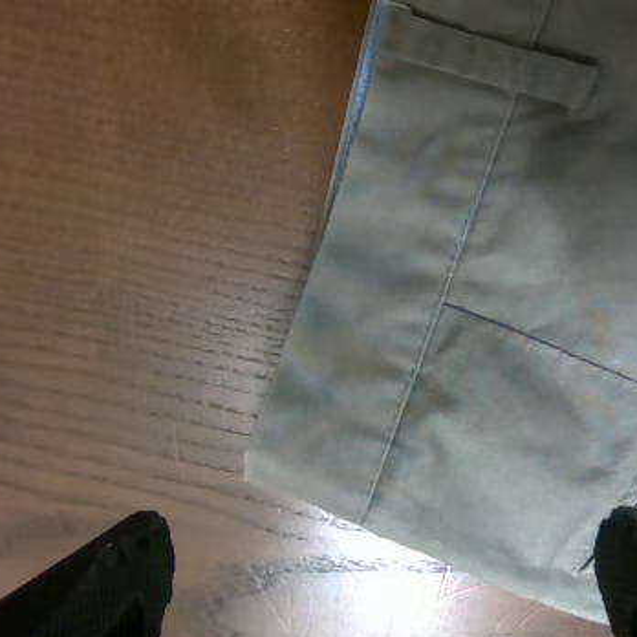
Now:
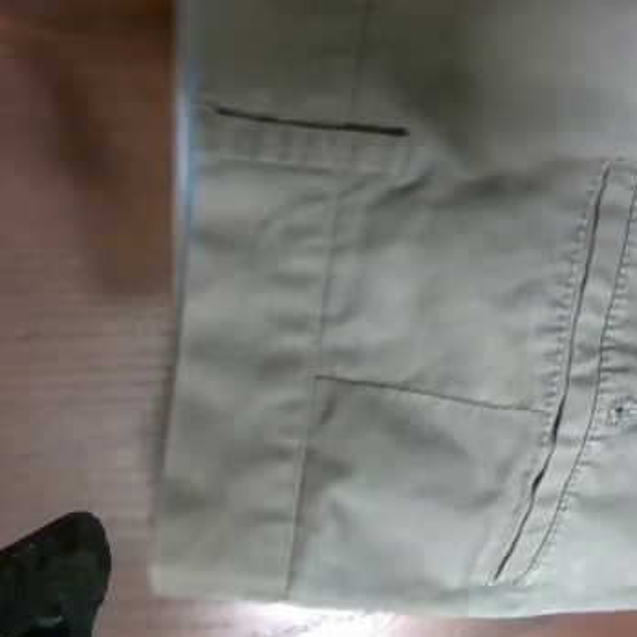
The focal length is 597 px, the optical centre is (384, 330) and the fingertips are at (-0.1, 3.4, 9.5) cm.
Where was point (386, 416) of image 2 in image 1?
[507, 360]
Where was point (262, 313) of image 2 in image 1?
[406, 228]
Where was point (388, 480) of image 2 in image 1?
[494, 427]
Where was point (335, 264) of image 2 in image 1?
[489, 192]
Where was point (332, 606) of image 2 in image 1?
[406, 544]
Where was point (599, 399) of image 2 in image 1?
out of view
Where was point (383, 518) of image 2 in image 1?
[479, 465]
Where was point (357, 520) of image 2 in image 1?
[453, 460]
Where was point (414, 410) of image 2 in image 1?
[538, 362]
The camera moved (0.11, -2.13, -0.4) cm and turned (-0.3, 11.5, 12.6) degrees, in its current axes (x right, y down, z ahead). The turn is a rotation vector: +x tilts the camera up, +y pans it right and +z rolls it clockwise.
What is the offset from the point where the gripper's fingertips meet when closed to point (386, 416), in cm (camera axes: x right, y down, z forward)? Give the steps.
Match in image 1: (507, 360)
Lens distortion: small
Corrected for the turn = (507, 360) rotated by (0.3, -11.5, -12.6) degrees = (390, 342)
Disparity in y = 342 - 416 = -74 px
Pixels from centre = 342 - 330 = 12 px
Depth = (focal length * move down - pixels from centre * move ahead) / disparity = (597 * (-2.13) - 12 * (-0.4)) / (-74) = (-1271.61 - (-4.8)) / (-74) = -1266.81 / (-74) = 17.1 cm
Right of the camera = (x - centre x) * depth / focal length = (386 - 384) * 17.1 / 597 = 0.1 cm
Down from the camera = (y - centre y) * depth / focal length = (416 - 330) * 17.1 / 597 = 2.5 cm
From the fingertips = (right, down, depth) - fingertips = (0.1, 2.5, 17.1) - (-0.1, 3.4, 9.5) = (0.2, -0.9, 7.6) cm
Between the fingers? no
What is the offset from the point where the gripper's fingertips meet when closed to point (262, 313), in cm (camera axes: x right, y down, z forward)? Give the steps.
Match in image 1: (406, 228)
Lens distortion: small
Corrected for the turn = (406, 228) rotated by (0.3, -11.5, -12.6) degrees = (262, 234)
Disparity in y = 234 - 313 = -79 px
Pixels from centre = 234 - 330 = -96 px
Depth = (focal length * move down - pixels from centre * move ahead) / disparity = (597 * (-2.13) - (-96) * (-0.4)) / (-79) = (-1271.61 - 38.4) / (-79) = -1310.01 / (-79) = 16.6 cm
Right of the camera = (x - centre x) * depth / focal length = (262 - 384) * 16.6 / 597 = -3.4 cm
Down from the camera = (y - centre y) * depth / focal length = (313 - 330) * 16.6 / 597 = -0.5 cm
From the fingertips = (right, down, depth) - fingertips = (-3.4, -0.5, 16.6) - (-0.1, 3.4, 9.5) = (-3.3, -3.9, 7.1) cm
Between the fingers? no
